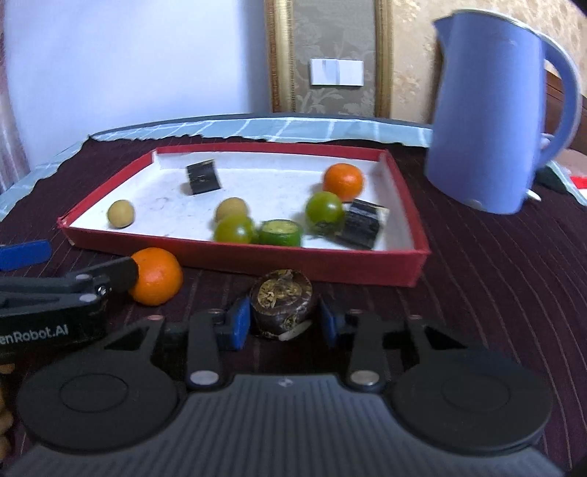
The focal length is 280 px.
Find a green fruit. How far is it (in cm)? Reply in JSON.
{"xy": [325, 212], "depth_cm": 21.1}
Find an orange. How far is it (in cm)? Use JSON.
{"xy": [160, 280], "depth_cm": 16.3}
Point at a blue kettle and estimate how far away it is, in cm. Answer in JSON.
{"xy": [486, 155], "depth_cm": 22.7}
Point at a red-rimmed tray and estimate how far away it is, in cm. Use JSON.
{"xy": [276, 178], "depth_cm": 31.5}
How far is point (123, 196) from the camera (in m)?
0.296
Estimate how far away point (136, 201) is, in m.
0.292
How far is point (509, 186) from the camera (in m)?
0.228
